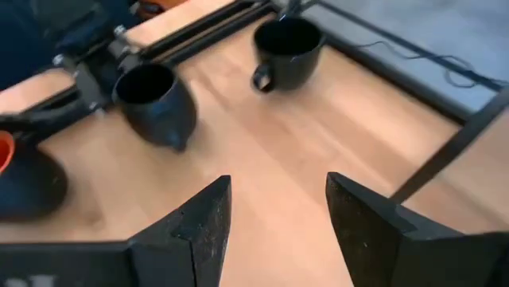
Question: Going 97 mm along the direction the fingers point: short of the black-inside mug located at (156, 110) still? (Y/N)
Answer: Y

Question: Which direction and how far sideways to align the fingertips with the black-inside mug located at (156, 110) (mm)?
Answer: left by 135 mm

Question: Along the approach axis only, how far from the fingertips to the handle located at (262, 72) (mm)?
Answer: approximately 316 mm

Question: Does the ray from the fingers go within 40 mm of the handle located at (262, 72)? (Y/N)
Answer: Y

